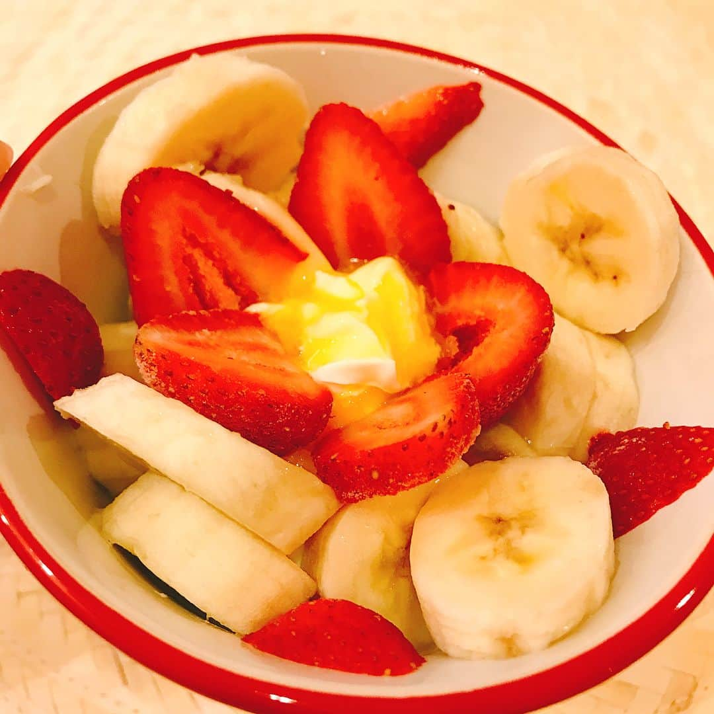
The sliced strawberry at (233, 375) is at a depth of 6.8 in.
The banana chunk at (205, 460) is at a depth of 6.4 in.
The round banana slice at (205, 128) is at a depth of 7.8 in.
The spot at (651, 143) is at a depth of 10.3 in.
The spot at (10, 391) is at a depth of 6.7 in.
